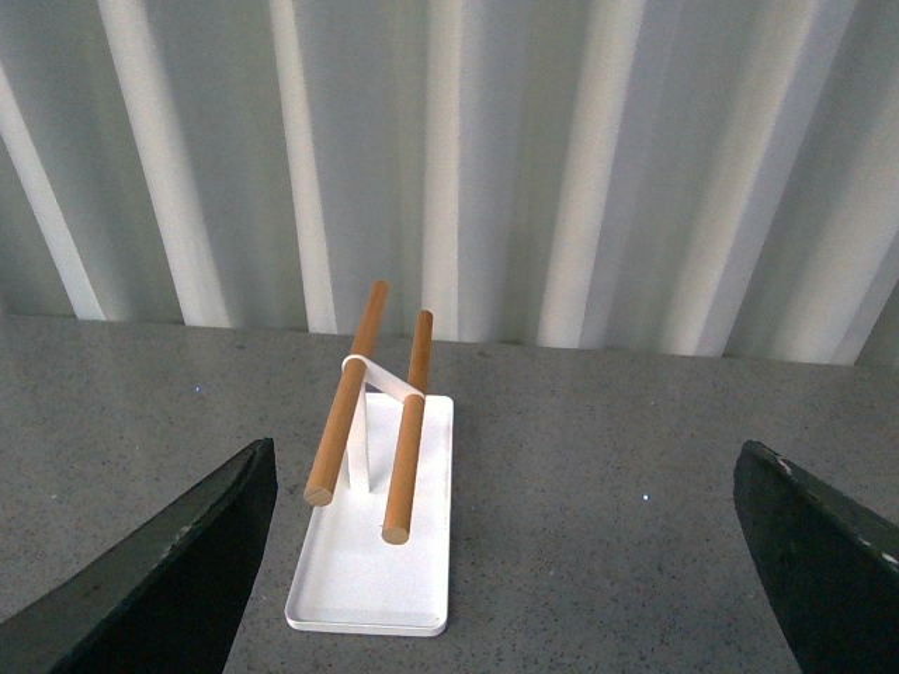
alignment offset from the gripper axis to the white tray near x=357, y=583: Left: 0.073 metres, then down: 0.273 metres
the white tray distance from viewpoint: 0.393 metres
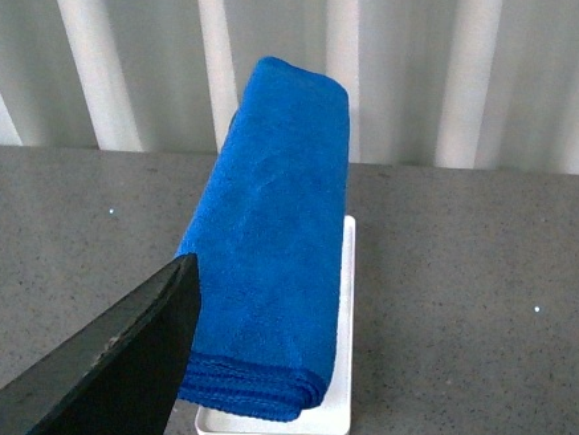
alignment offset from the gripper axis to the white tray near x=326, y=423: Left: 0.034 metres, then down: 0.276 metres
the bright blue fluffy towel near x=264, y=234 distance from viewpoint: 0.327 metres
